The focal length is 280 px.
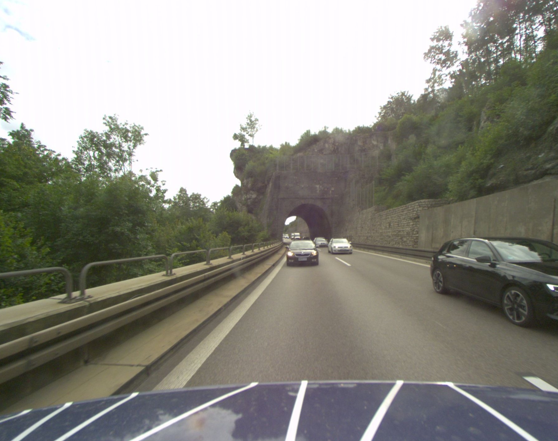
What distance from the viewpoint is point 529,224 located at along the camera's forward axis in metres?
8.65

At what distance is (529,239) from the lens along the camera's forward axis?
8.56m

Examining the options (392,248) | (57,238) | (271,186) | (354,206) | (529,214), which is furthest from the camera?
(271,186)

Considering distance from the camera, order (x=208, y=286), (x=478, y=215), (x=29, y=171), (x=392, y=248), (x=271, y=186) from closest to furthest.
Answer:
(x=208, y=286) < (x=478, y=215) < (x=392, y=248) < (x=29, y=171) < (x=271, y=186)

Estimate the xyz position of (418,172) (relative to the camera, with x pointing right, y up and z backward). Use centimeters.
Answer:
(1847, 626, -3571)

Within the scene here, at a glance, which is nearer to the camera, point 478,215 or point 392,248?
point 478,215

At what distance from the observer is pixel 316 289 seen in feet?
29.1

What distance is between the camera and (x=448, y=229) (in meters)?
14.0

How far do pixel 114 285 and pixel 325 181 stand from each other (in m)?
42.2

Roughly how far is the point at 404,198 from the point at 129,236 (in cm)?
2892

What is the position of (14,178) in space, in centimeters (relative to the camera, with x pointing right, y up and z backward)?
(-1745, 273, -2098)

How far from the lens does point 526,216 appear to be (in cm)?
882

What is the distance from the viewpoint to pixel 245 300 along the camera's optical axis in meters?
7.71

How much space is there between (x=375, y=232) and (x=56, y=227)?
25284mm

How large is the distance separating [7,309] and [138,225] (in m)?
6.74

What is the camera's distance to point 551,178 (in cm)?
1117

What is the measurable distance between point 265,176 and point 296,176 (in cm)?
706

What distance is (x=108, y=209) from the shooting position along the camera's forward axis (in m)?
14.2

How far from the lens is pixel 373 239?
29.0m

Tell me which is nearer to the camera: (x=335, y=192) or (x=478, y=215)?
(x=478, y=215)

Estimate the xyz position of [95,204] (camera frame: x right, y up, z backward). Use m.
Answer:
(-8.52, 0.69, -14.36)

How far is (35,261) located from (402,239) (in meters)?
20.7
